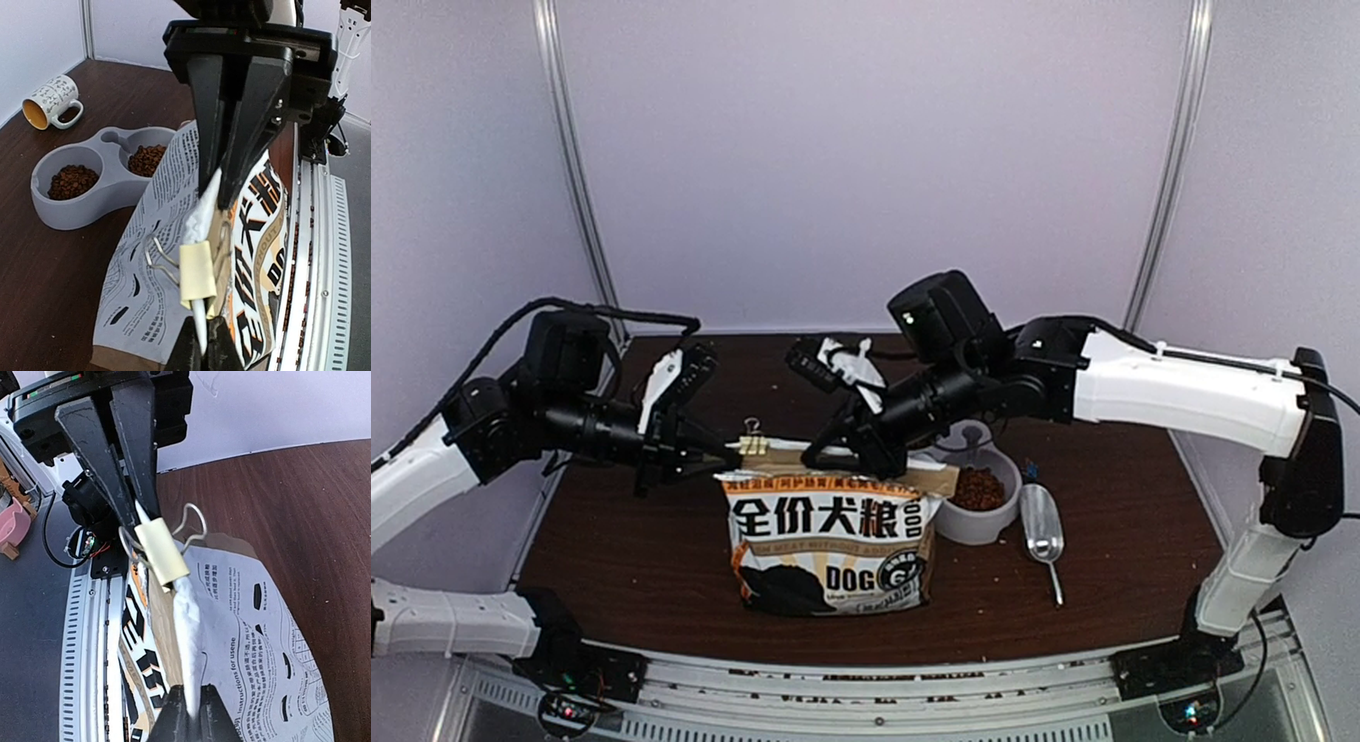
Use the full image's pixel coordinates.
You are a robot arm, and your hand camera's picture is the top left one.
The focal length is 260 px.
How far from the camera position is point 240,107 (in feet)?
0.402

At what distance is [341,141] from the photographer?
1.942ft

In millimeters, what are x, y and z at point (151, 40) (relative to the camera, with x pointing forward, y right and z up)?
(746, -116, 468)

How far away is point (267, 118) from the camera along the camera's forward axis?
12.1cm

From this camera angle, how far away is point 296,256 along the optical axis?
39.2cm

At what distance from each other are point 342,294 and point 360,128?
1.822 feet

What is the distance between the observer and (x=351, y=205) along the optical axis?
1.523ft

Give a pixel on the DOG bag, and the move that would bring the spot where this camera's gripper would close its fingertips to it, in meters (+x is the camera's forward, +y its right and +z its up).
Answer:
(140, 294), offset (0.064, -0.036, -0.013)

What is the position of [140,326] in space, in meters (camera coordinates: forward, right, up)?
(0.126, -0.025, -0.076)

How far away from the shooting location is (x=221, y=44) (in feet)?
0.414

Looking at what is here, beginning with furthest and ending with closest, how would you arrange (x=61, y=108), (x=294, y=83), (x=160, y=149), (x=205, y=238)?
1. (x=61, y=108)
2. (x=160, y=149)
3. (x=294, y=83)
4. (x=205, y=238)

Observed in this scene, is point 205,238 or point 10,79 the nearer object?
point 205,238

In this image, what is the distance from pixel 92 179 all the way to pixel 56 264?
0.164 m

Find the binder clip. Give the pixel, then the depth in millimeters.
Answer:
[197, 271], 86 millimeters

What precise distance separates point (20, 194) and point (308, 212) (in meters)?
0.546

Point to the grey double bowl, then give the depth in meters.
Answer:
(90, 213), 0.393 meters

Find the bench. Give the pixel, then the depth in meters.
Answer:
[1,294], 0.309 meters

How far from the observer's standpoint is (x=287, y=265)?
0.379 meters

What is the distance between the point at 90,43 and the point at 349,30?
2.654 feet

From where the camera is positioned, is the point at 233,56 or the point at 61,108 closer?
the point at 233,56

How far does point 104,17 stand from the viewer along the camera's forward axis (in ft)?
2.379
